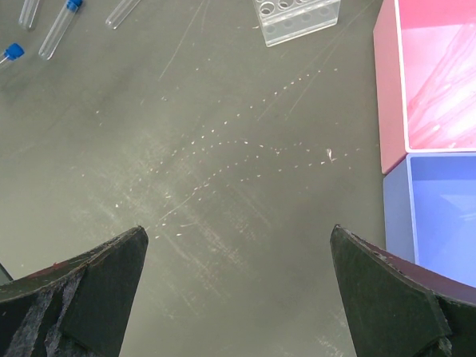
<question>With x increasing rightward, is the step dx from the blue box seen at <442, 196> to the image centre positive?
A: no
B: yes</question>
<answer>A</answer>
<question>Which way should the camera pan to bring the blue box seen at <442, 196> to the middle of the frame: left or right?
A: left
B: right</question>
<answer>B</answer>
